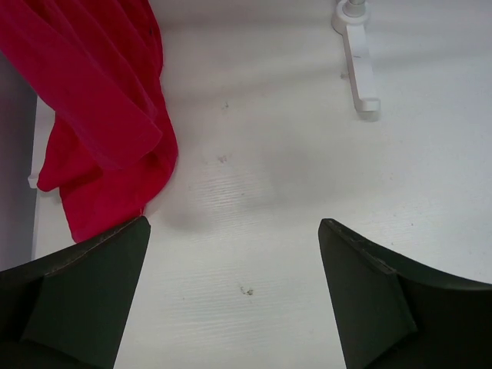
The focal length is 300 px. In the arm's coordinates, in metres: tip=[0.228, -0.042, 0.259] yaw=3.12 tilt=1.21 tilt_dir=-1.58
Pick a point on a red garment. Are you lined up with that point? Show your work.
Red garment: at (88, 54)
Going straight down, the gripper lands at: (246, 264)
Gap right in the picture: about -0.109 m
Gap up in the picture: about 0.129 m
Picture right, in the arm's axes = (cos(yaw), sin(yaw)) = (cos(3.12), sin(3.12)) = (-1.000, 0.022)
Picture up, in the arm's axes = (-sin(yaw), cos(yaw)) = (-0.022, -1.000)
Move = gap right * picture right + gap up * picture up = -0.109 * (-1.000, 0.022) + 0.129 * (-0.022, -1.000) = (0.106, -0.131) m
Target = tip + move = (0.228, -0.042) + (0.106, -0.131) = (0.334, -0.173) m
Length of the move = sqrt(0.106^2 + (-0.131)^2) = 0.169 m
Lined up (within 0.02 m)? 0.169 >= 0.02, so no
